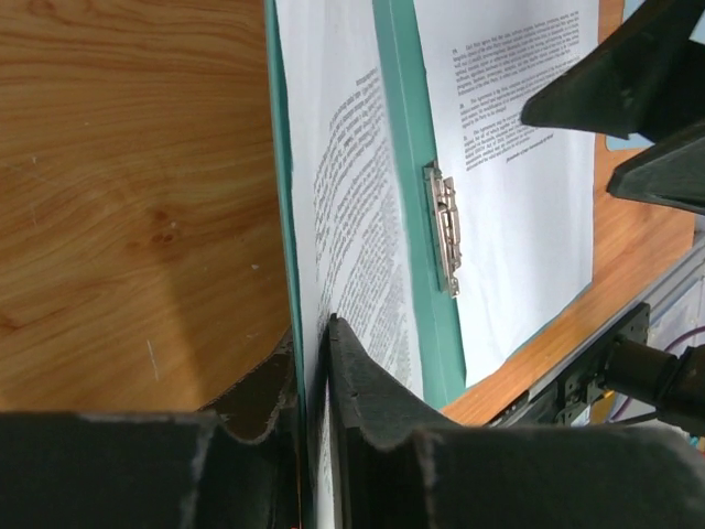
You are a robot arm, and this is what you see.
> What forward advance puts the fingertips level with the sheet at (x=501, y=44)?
25.4 cm
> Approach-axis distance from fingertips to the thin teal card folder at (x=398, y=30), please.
20.2 cm
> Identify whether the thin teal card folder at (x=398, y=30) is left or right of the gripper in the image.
Right
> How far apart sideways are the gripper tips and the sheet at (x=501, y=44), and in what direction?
12.7 cm to the right
